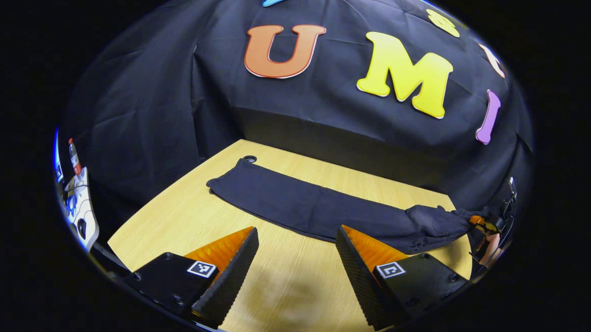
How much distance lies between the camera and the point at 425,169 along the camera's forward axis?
0.52m

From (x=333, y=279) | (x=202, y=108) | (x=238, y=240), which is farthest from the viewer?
(x=202, y=108)

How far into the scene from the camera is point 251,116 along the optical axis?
0.61 metres

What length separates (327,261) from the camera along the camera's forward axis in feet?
0.90

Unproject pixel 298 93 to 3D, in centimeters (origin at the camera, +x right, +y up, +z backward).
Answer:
(0.9, 28.4, -51.0)

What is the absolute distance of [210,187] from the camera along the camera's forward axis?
1.309 feet

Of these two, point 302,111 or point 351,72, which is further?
point 302,111

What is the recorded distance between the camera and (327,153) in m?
0.63

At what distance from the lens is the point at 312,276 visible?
242mm

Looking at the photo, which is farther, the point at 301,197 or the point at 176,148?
the point at 176,148

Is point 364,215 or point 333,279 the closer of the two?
point 333,279

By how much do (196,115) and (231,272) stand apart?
80.6 cm

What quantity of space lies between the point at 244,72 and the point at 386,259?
70.2cm

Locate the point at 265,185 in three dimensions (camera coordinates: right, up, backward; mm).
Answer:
(-88, -65, -462)

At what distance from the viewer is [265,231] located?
331 millimetres

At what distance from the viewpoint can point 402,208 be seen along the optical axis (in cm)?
45.1

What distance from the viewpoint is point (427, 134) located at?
42.6 centimetres

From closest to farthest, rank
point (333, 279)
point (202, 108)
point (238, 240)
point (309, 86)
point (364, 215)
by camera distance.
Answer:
point (238, 240) → point (333, 279) → point (364, 215) → point (309, 86) → point (202, 108)

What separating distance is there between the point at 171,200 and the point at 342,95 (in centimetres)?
65.1

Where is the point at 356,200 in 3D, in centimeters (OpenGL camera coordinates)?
(18.5, -12.1, -45.7)

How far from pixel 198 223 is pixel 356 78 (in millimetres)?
650

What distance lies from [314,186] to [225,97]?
547mm

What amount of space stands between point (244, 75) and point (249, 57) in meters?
0.09
